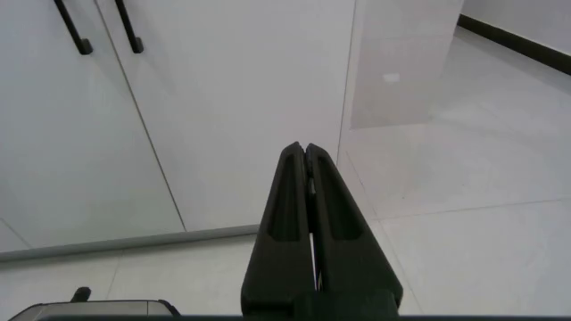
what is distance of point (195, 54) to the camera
about 48 cm
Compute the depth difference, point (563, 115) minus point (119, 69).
about 76 cm
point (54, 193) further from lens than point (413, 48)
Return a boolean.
false
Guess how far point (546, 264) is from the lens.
about 73 cm
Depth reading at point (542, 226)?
about 82 cm
